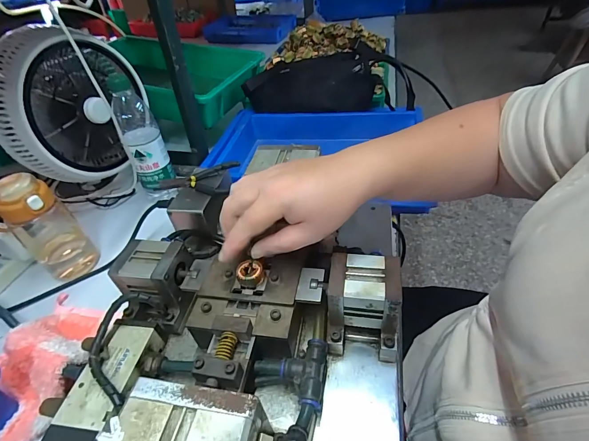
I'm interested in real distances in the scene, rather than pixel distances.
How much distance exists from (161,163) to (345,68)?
425 mm

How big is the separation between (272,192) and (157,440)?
0.19 m

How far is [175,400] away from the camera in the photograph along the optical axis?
231mm

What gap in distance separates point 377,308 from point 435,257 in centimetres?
119.0

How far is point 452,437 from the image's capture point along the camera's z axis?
10.43 inches

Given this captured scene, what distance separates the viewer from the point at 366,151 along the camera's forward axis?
314mm

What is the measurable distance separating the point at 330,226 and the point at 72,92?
539 mm

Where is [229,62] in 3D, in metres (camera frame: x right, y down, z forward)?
(-0.169, -0.415, 0.868)

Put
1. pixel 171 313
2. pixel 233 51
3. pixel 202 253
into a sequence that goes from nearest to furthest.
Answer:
pixel 171 313 → pixel 202 253 → pixel 233 51

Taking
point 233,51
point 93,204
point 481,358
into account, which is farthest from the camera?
point 233,51

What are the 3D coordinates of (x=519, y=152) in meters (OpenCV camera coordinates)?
(0.216, -0.065, 0.318)

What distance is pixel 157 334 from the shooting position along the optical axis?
350 mm

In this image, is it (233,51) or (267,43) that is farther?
(267,43)

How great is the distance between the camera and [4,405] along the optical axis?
0.35 meters

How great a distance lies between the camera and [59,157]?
51.7 cm

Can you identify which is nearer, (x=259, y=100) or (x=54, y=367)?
(x=54, y=367)

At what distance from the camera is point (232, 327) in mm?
295

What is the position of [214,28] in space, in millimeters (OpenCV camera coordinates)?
(-345, -828, 1427)

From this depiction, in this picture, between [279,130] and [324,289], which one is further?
[279,130]

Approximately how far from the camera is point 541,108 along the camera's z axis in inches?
12.01

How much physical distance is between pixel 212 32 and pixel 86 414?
1519 mm

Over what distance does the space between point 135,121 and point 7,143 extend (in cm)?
17.8

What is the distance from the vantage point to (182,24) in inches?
60.70
